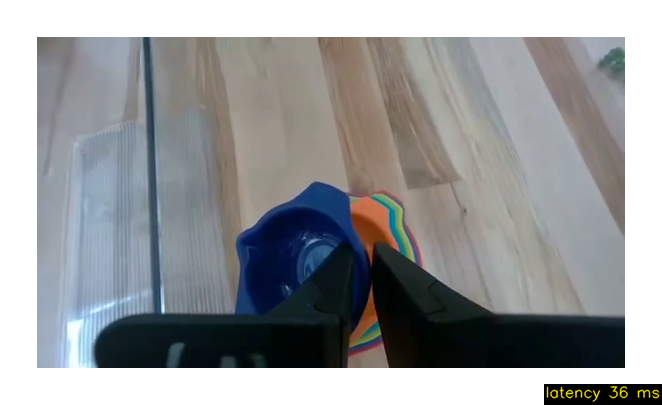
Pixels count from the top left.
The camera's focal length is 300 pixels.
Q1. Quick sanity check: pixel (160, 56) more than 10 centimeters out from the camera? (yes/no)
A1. yes

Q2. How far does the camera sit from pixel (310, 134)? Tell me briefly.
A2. Somewhere near 25.3 centimeters.

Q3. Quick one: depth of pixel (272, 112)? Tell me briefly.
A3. Looks like 26.3 centimeters.

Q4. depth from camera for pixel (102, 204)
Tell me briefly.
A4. 25.1 centimeters or so.

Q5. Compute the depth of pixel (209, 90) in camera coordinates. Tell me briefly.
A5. The camera is 27.9 centimeters from pixel (209, 90).

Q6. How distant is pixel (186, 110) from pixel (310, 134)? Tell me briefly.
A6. Roughly 12.2 centimeters in a straight line.

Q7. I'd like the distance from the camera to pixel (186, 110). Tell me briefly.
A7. Depth: 27.4 centimeters.

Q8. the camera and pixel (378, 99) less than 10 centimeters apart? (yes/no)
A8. no

